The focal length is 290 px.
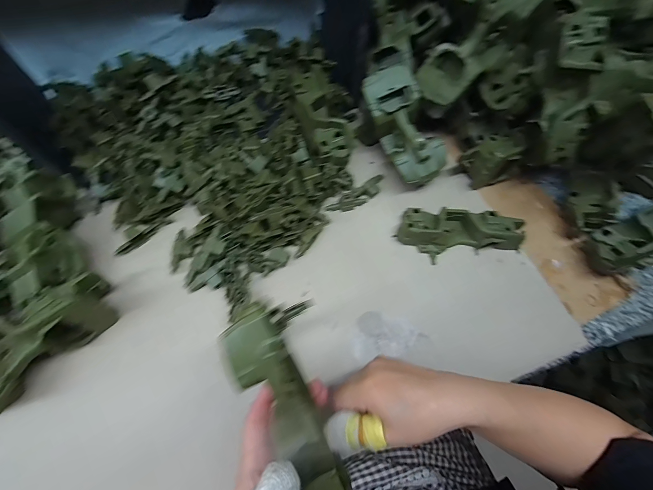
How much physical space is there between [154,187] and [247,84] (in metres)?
0.267

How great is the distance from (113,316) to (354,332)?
31.0cm

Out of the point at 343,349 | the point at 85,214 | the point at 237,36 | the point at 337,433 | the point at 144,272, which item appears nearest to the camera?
the point at 337,433

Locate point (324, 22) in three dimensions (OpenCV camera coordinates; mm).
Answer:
(-3, -419, 537)

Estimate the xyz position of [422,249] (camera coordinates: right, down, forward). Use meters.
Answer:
(0.142, 0.007, 0.423)

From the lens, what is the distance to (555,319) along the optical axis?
0.392 m

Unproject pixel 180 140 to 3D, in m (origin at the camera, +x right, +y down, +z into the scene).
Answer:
(-0.231, -0.166, 0.453)

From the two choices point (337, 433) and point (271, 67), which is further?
point (271, 67)

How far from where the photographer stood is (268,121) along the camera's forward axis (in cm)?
51.9

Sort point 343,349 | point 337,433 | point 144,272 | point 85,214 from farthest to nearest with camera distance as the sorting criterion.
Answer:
point 85,214 > point 144,272 > point 343,349 > point 337,433

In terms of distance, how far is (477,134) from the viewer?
1.547 ft

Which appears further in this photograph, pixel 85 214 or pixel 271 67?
pixel 271 67

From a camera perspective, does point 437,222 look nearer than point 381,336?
No

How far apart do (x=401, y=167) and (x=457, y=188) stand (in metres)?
0.127

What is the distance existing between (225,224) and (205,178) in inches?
3.00

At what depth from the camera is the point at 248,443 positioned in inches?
9.52

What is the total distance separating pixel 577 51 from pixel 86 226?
713 mm

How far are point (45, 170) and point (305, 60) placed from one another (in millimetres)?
451

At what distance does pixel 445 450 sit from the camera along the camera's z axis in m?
0.442

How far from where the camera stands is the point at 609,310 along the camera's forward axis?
0.402 meters

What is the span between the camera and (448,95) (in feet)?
1.318

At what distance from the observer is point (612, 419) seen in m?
0.279

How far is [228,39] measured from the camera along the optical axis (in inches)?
20.39
